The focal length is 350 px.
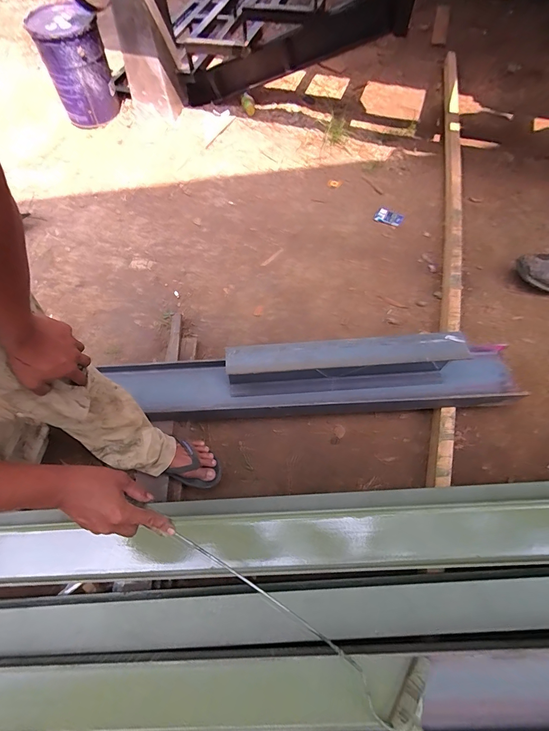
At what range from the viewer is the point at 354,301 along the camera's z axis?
1.243m

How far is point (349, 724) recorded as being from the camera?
1.748 feet

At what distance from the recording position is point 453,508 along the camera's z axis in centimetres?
69.1

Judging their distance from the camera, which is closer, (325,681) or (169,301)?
(325,681)

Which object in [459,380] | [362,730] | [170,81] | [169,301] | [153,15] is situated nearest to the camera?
[362,730]

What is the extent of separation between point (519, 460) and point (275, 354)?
743 mm

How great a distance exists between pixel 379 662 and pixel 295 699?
0.469ft

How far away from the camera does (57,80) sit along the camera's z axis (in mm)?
1463

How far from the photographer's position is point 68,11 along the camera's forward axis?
1407mm

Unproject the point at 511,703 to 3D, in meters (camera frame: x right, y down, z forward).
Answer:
(0.346, 0.503, 0.569)

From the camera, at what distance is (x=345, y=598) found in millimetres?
663

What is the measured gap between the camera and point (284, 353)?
85.6 centimetres

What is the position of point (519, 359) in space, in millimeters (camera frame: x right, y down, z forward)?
(754, -23, 1168)

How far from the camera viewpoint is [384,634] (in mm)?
646

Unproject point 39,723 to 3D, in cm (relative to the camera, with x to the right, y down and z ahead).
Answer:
(-37.2, 56.3, 52.6)

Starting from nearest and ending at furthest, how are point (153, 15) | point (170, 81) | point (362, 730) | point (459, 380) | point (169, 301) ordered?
1. point (362, 730)
2. point (459, 380)
3. point (169, 301)
4. point (153, 15)
5. point (170, 81)

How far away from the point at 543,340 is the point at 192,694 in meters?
1.327

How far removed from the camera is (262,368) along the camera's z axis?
84.3 cm

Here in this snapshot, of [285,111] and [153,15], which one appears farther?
[285,111]

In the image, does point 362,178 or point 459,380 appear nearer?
point 459,380

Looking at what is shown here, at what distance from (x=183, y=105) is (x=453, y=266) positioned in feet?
4.929

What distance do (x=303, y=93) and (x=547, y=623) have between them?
222.1 centimetres

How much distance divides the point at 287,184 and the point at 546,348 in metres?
1.133
